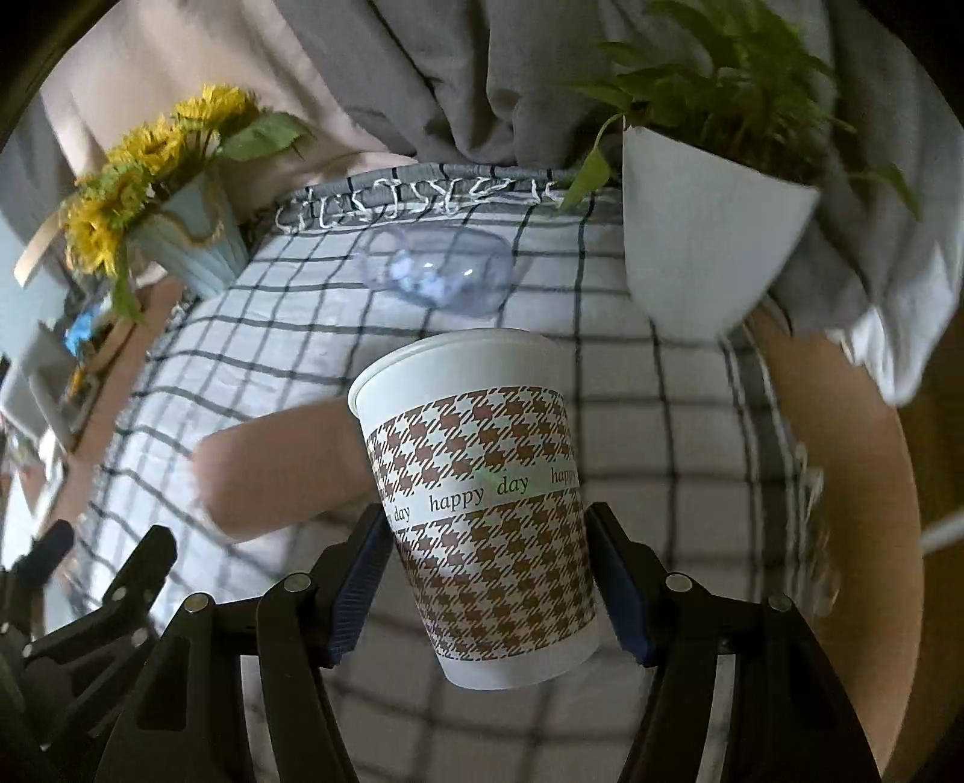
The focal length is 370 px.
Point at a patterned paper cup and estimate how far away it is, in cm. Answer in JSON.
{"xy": [460, 414], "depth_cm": 8.6}
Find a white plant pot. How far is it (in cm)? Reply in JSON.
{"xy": [711, 229], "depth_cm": 16.2}
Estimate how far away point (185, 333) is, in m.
0.346
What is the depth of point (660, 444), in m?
0.214
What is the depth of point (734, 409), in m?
0.217
